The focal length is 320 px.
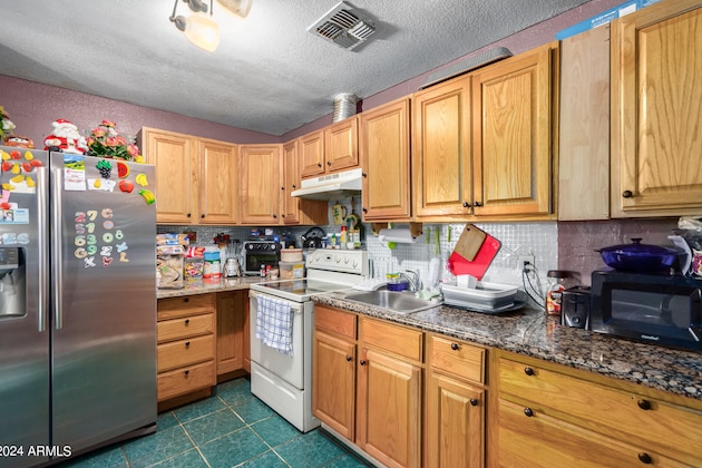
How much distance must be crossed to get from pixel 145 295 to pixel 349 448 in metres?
1.62

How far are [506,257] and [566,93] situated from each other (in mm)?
906

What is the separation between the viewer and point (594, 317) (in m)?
1.31

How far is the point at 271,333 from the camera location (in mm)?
2262

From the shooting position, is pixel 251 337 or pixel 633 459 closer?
pixel 633 459

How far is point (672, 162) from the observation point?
117 cm

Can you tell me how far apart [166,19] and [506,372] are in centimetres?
237

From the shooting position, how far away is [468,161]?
1.74 meters

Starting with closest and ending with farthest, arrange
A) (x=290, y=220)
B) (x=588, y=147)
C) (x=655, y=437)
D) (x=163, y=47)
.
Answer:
(x=655, y=437) → (x=588, y=147) → (x=163, y=47) → (x=290, y=220)

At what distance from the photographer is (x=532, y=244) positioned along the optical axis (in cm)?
182

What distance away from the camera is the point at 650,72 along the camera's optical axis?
121 cm

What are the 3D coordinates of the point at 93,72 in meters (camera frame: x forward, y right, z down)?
(2.28, -1.83, -1.14)

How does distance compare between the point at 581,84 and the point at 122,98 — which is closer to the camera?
the point at 581,84

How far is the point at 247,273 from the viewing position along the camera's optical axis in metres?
3.25

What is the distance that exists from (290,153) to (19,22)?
6.05ft

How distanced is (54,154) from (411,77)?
2335mm

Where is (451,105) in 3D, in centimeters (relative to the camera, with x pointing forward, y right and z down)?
(182, 57, -72)

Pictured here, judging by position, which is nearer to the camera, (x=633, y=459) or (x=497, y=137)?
(x=633, y=459)

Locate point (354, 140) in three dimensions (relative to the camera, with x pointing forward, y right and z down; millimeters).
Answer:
(2408, 28, -693)

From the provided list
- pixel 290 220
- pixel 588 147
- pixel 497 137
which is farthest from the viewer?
pixel 290 220

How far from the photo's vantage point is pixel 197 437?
2084 mm

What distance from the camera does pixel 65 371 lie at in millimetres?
1848

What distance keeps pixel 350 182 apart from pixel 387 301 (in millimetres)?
888
